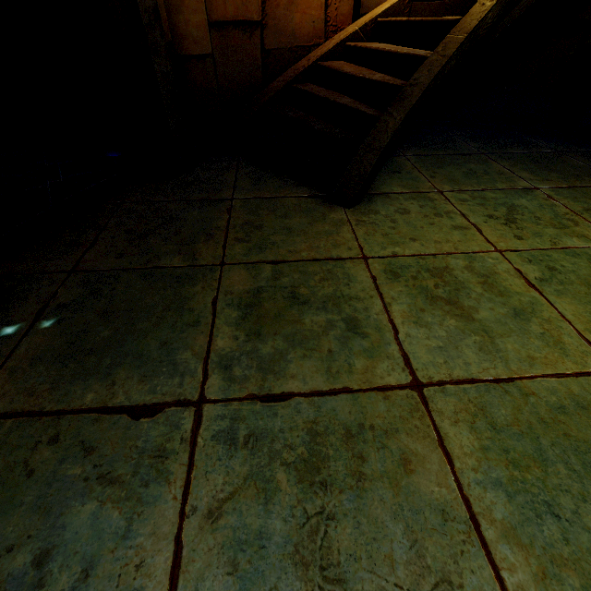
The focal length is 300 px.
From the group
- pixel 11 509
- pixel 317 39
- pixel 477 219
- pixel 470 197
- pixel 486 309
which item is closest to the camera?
pixel 11 509

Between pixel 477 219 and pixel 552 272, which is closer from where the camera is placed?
pixel 552 272

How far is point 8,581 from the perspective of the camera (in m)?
1.01

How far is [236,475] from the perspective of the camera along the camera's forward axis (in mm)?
1249

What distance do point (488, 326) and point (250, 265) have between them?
5.47 feet

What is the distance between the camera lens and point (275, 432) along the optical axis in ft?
4.51

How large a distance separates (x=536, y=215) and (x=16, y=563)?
13.6 ft

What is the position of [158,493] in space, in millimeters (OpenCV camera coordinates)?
(-557, 805, 1200)

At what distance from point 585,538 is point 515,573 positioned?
1.07 feet

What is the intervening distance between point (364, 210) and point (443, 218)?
746mm

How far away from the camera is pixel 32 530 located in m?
1.11

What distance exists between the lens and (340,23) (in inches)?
168

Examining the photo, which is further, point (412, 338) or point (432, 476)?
point (412, 338)

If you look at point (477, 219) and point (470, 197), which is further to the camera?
point (470, 197)

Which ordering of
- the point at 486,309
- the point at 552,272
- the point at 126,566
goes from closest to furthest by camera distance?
the point at 126,566, the point at 486,309, the point at 552,272

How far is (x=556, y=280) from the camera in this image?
216 centimetres

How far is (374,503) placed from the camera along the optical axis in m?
1.18

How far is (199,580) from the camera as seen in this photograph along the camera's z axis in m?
1.02

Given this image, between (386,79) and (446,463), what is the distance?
140 inches

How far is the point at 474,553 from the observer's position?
1069mm

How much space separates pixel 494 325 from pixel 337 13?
4828 mm

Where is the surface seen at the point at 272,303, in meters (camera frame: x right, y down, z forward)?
(-0.15, 0.05, 1.99)

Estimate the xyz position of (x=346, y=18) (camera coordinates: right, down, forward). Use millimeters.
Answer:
(736, -3970, 4242)
